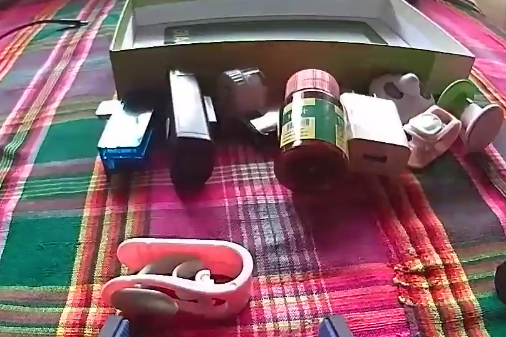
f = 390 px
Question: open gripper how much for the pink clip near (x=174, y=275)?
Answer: approx. 2.5 cm

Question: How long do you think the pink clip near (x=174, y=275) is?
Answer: approx. 4.2 cm

